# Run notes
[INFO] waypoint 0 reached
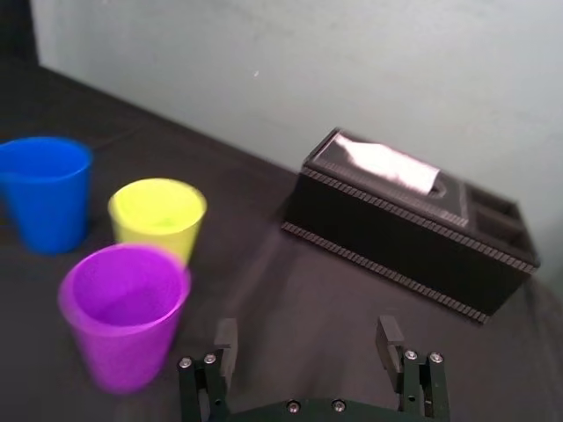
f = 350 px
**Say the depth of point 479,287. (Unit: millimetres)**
342mm

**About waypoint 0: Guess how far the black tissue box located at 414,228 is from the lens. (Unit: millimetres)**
337mm

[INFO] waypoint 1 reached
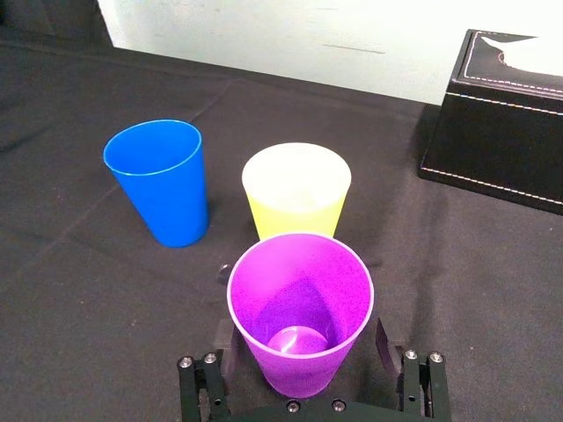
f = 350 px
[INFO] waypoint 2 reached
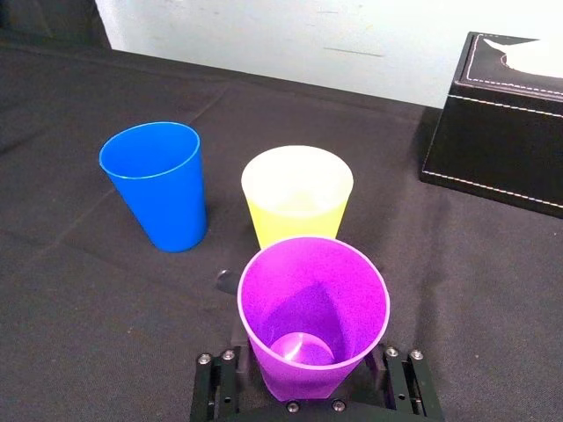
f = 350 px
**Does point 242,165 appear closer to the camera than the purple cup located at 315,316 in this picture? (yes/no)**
no

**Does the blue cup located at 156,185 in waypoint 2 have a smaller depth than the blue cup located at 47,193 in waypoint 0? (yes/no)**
yes

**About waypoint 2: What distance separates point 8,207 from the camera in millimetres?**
307mm

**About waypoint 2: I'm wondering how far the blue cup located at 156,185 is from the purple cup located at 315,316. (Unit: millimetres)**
123mm

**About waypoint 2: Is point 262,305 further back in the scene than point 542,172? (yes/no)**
no

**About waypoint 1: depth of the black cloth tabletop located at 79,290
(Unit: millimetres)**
248mm

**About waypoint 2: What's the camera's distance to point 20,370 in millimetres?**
206mm

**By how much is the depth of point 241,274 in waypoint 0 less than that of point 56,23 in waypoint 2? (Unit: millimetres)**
395mm

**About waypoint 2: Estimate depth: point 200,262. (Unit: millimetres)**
262mm

